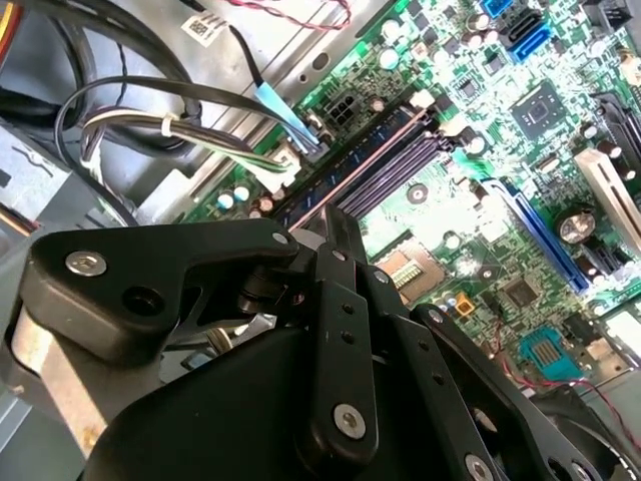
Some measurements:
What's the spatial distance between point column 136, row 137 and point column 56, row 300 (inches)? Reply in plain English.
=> The segment joining point column 136, row 137 and point column 56, row 300 has a length of 6.7 in.
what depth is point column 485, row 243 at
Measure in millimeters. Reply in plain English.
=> The estimated depth of point column 485, row 243 from the camera is 239 mm.
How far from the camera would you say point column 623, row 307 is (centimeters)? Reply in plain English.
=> From where the picture was taken, point column 623, row 307 is about 26.8 cm away.
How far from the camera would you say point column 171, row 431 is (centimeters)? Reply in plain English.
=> Seen from the camera, point column 171, row 431 lies at a depth of 5.5 cm.
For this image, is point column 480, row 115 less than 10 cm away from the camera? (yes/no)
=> No
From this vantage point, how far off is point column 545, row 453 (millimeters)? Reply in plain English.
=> The camera sees point column 545, row 453 at a depth of 78 mm.
